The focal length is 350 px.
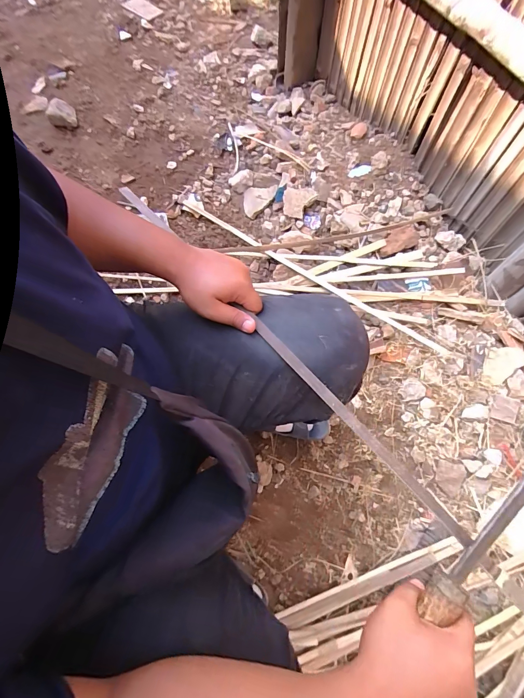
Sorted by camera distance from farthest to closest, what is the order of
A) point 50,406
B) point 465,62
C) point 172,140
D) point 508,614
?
point 172,140 → point 465,62 → point 508,614 → point 50,406

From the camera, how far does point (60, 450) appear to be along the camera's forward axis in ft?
0.82

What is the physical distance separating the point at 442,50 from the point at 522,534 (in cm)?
103.2

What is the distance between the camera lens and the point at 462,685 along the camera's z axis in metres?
0.28

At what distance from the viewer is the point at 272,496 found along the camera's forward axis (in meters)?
0.76

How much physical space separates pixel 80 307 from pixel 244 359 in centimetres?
20.5

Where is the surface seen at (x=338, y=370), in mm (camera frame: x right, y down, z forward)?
(97, 27, 440)

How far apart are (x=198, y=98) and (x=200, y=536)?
4.491 ft

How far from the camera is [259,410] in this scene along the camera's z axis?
1.462ft

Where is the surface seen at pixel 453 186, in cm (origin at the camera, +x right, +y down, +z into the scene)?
(49.6, -41.9, 90.2)

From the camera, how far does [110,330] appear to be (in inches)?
11.45

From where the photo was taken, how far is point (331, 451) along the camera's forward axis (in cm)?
79.1

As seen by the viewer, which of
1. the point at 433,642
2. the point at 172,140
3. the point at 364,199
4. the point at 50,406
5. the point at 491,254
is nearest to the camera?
the point at 50,406

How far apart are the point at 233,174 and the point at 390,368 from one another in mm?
737

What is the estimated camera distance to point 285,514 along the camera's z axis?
74.7 cm

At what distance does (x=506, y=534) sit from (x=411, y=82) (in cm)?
106.0

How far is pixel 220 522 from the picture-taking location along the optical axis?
0.34 metres

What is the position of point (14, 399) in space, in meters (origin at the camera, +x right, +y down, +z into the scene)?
(-0.153, 0.031, 0.215)

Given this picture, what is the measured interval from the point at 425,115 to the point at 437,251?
35.3cm

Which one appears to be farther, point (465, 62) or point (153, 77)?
point (153, 77)

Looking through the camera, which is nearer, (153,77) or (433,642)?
(433,642)

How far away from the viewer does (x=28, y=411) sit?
0.22 m

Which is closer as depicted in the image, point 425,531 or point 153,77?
point 425,531
